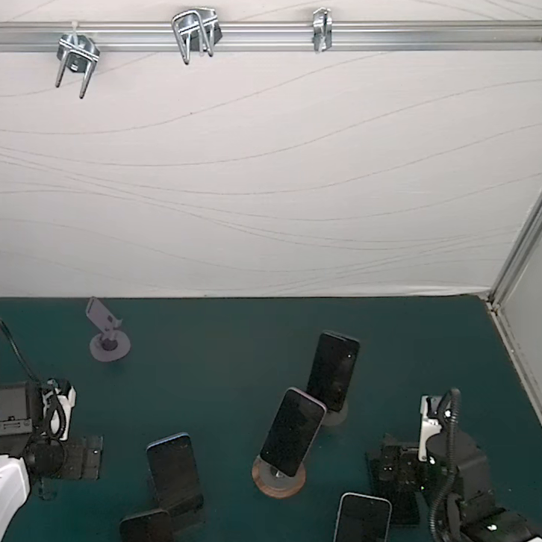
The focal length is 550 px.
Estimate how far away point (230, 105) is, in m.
0.933
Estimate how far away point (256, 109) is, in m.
0.931
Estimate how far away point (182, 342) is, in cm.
114.9
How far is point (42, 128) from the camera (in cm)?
96.6
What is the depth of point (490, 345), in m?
1.194
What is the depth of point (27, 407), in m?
0.715
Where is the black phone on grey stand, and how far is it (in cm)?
(389, 476), 81.4 cm
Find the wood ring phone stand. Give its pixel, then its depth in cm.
(269, 480), 95.7 cm
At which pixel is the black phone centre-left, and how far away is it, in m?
(172, 461), 0.823 m
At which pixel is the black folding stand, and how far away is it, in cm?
(189, 515), 88.4 cm
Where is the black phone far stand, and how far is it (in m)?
(331, 376), 0.991 m
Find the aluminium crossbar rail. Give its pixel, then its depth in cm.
(231, 33), 81.0 cm
